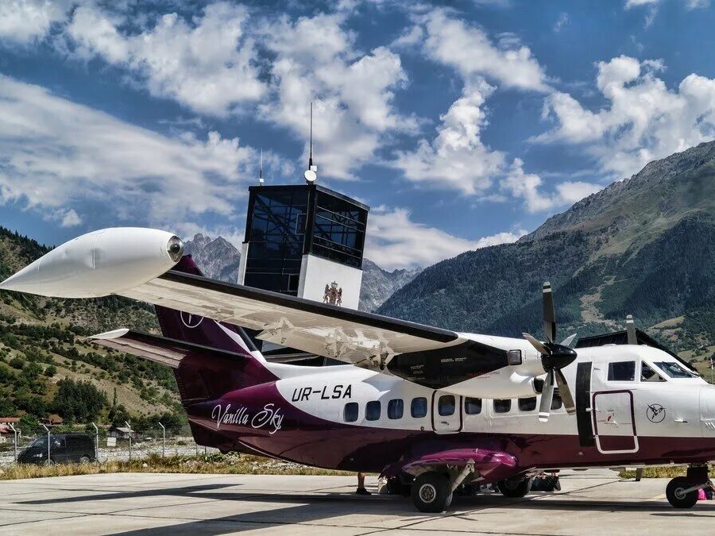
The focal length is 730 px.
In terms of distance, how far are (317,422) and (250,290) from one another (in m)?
7.71

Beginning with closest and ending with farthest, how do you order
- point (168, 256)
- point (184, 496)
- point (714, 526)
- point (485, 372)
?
point (168, 256), point (714, 526), point (485, 372), point (184, 496)

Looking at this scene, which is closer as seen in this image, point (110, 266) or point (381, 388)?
point (110, 266)

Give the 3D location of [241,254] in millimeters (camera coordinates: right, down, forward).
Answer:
(-7531, -877, 48536)

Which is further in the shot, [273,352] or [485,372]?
[273,352]

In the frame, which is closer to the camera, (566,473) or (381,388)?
(381,388)

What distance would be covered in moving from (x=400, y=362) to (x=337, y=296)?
33.4 m

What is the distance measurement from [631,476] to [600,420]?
34.3ft

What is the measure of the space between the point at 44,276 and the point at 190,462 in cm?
2762

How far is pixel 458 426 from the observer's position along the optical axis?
1605 centimetres

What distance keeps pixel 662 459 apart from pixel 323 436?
25.9ft

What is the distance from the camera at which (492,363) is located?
48.8 feet

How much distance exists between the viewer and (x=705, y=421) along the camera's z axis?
13.8m

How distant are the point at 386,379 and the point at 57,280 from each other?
10373 millimetres

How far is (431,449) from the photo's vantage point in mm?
16196

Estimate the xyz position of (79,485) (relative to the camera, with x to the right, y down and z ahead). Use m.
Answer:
(-9.02, 7.09, 24.50)

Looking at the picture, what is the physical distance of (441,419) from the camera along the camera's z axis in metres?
16.3

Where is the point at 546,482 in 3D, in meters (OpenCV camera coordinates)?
(5.11, 5.82, 19.65)

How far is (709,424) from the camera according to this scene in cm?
1375

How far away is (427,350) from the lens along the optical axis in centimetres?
1529

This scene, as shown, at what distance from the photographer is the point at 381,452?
56.6ft

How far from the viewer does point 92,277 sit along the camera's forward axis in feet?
27.3

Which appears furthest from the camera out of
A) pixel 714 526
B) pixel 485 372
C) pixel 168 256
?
pixel 485 372
